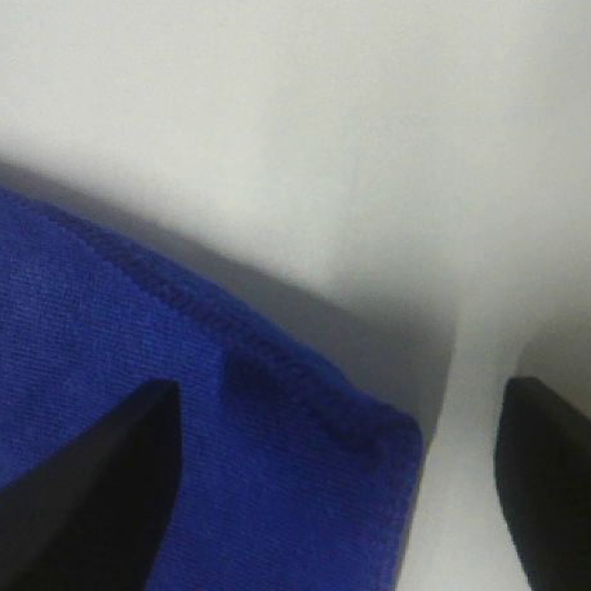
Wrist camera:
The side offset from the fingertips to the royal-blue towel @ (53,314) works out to 65 mm left.
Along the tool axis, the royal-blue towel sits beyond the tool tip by 34 mm.
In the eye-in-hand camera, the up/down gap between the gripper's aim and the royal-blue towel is 8 mm up.
